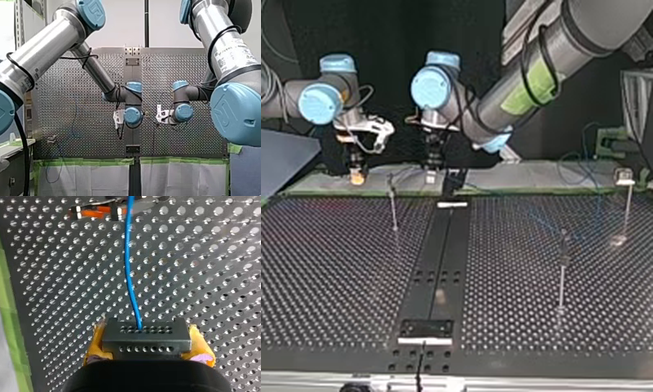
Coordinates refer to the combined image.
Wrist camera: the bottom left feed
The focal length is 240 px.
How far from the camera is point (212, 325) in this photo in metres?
0.324

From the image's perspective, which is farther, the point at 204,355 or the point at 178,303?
the point at 178,303

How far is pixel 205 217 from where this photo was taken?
27.2cm

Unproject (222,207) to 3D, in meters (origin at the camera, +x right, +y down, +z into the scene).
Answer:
(0.098, -0.092, 0.262)

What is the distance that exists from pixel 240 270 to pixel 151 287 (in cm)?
11.1

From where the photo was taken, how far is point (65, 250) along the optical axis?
35.3 cm

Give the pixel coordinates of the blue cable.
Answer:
(127,257)

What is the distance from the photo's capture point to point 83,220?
12.73 inches

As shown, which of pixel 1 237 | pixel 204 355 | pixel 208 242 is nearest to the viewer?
pixel 204 355

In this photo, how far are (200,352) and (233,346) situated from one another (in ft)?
0.811

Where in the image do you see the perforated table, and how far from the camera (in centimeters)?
(232, 278), 28.9 centimeters

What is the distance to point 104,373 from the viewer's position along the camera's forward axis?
0.255ft

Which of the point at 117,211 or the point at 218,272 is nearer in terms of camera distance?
the point at 117,211

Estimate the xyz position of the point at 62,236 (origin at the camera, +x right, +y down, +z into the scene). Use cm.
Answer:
(-9.3, -7.9, 34.5)

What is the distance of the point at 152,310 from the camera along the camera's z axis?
347 millimetres

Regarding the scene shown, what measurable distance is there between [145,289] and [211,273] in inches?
3.55

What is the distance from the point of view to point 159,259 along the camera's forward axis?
0.310 metres

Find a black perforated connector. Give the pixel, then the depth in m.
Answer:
[146,332], 0.116 m

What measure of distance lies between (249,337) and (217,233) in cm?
14.3

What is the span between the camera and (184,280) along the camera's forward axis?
1.021 ft
